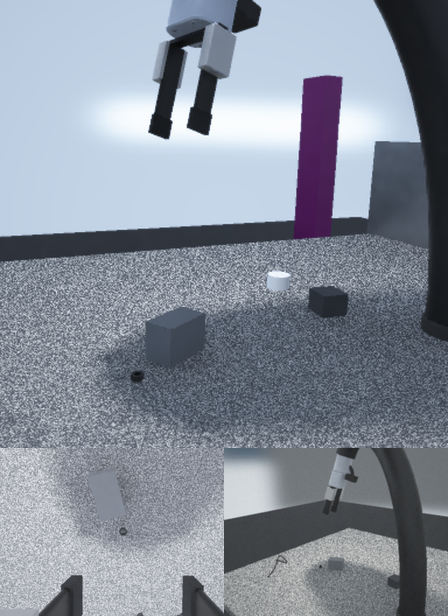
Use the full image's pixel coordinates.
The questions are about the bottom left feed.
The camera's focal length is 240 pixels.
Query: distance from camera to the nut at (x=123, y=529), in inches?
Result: ~16.5 in.
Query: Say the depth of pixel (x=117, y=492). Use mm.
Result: ~355 mm.
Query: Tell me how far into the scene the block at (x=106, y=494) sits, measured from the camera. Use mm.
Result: ~356 mm.
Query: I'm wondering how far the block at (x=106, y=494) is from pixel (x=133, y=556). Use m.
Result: ~0.141 m.
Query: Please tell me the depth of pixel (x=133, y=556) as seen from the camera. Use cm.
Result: ~44.5 cm.
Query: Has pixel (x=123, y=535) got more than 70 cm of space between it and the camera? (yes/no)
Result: No.
